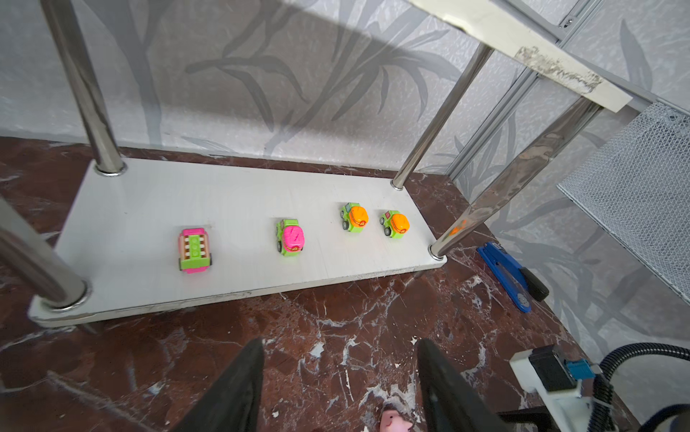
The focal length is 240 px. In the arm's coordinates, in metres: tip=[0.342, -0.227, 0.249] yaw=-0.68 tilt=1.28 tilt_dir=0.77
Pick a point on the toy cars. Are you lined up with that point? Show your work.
Toy cars: pixel (289, 237)
Going straight down, the gripper lands: below the image
Error right in the image ≈ -0.013 m
Error up in the image ≈ 0.164 m
Image right, in the arm's axes = (cos(yaw), sin(yaw)) = (cos(-0.68), sin(-0.68)) = (0.778, -0.629)
Image up, in the arm's axes = (-sin(yaw), cos(yaw)) = (0.629, 0.778)
Move = error right × image right + error up × image up = -0.013 × (0.778, -0.629) + 0.164 × (0.629, 0.778) = (0.093, 0.136) m
Target = tip + move = (0.342, -0.227) + (0.093, 0.136) = (0.435, -0.091) m
Distance to move = √(0.093² + 0.136²) = 0.165 m
Lined up (within 0.02 m)? 0.165 ≥ 0.02, so no
